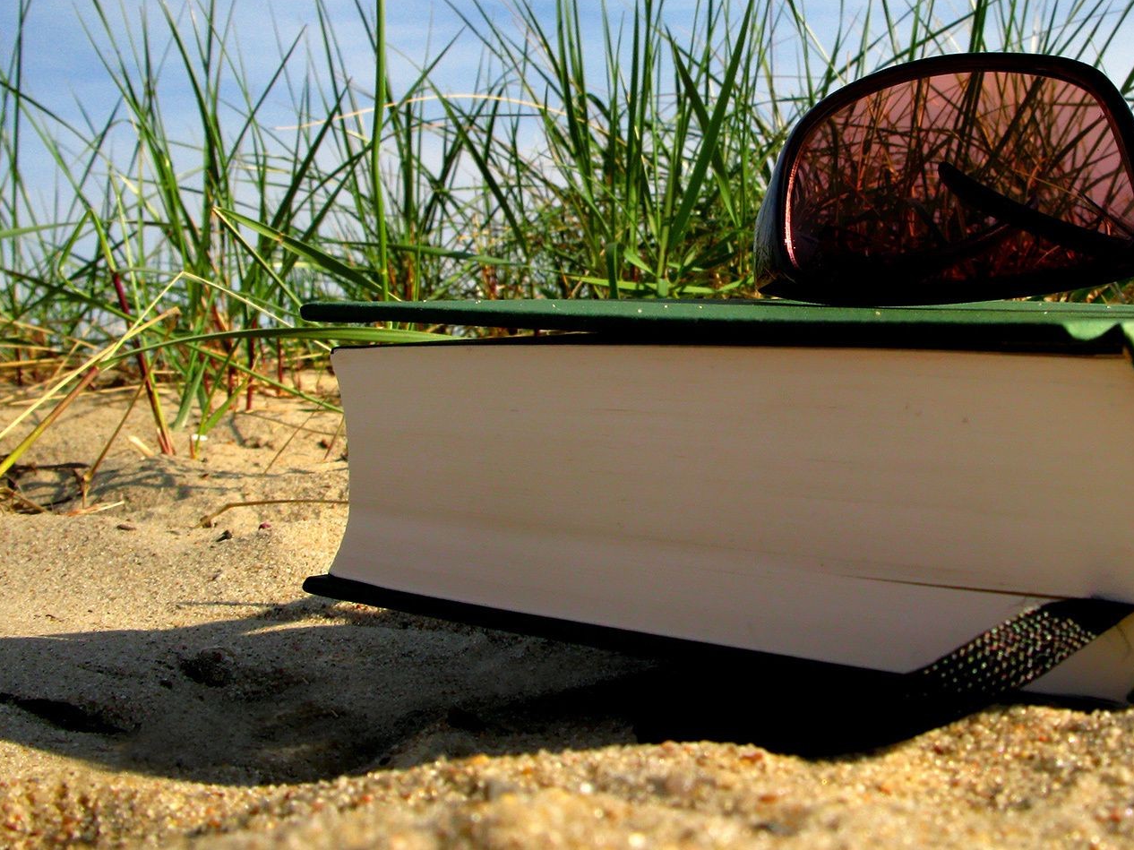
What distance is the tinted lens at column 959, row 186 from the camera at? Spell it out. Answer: Thirty centimetres.
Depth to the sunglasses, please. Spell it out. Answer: Twenty-nine centimetres.
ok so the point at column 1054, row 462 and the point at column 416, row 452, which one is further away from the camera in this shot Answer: The point at column 416, row 452.
